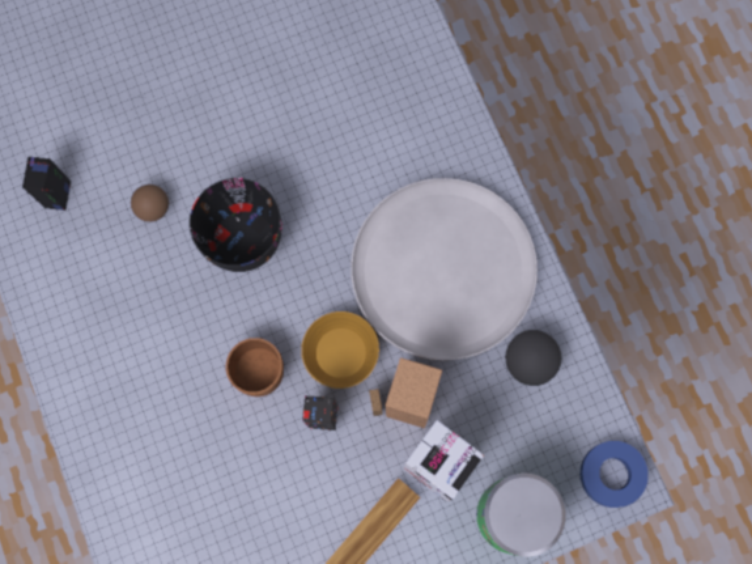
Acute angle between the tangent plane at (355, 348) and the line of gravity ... 90°
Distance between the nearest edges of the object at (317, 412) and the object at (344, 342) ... 0.016 meters
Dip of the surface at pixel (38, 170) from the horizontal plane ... 0°
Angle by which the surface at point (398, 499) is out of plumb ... 90°
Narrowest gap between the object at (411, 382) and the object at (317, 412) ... 0.050 meters
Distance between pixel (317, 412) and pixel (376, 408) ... 0.065 meters
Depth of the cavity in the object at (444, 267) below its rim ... 0.014 meters
